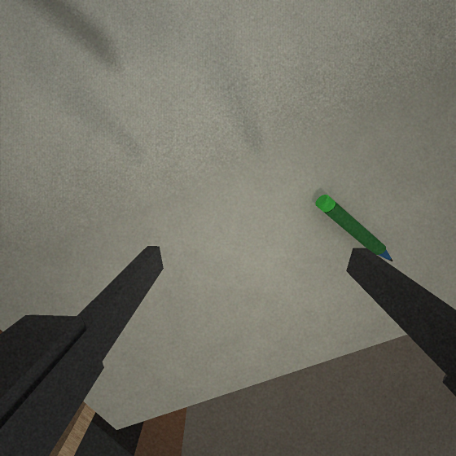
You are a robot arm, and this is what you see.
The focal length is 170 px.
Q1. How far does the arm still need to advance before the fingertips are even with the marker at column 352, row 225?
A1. About 10.9 centimetres, forward only.

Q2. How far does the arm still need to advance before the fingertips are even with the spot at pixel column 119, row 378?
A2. About 7.5 centimetres, forward only.

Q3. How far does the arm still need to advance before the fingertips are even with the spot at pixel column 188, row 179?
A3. About 10.8 centimetres, forward only.

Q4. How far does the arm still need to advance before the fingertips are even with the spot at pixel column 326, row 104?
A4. About 12.8 centimetres, forward only.

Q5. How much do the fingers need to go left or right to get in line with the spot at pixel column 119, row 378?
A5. Estimate: 19.8 centimetres to the left.

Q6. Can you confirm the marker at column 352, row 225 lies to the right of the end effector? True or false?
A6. True.

